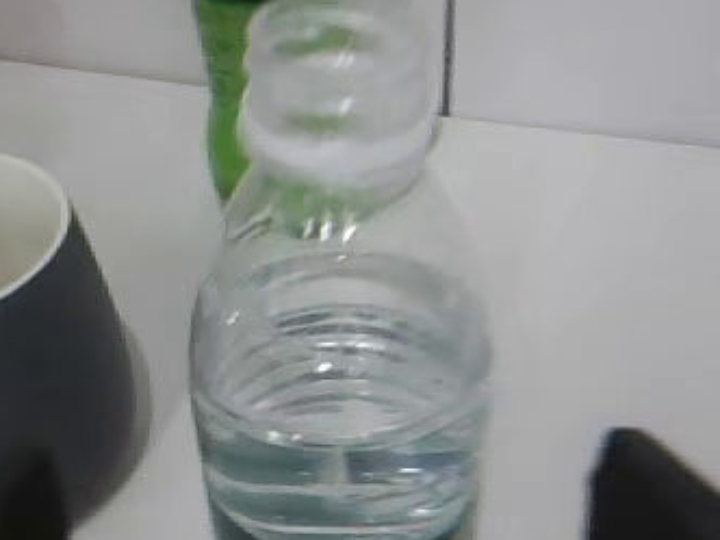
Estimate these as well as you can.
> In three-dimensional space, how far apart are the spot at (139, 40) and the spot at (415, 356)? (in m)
Roughly 0.364 metres
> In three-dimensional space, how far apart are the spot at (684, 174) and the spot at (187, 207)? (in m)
Roughly 0.183 metres
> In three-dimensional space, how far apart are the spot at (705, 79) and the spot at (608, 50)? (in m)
Roughly 0.039 metres
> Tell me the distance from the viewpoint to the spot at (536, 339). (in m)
Roughly 0.328 metres
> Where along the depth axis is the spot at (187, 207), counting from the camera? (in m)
Roughly 0.390 metres
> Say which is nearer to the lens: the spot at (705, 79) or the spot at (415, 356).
The spot at (415, 356)
